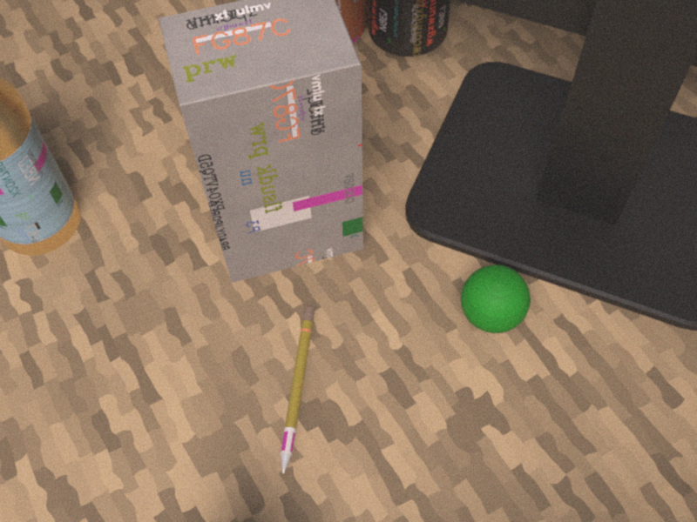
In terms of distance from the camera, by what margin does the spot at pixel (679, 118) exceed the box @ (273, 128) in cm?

Roughly 16.9 centimeters farther from the camera.

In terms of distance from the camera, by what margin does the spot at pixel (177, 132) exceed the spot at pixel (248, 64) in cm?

Roughly 20.6 centimeters farther from the camera.

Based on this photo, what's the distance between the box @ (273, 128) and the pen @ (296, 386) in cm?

They're about 16.3 centimeters apart.

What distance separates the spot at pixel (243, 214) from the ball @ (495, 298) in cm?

That's roughly 15.8 centimeters.

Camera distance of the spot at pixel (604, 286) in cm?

53.0 centimeters, roughly.

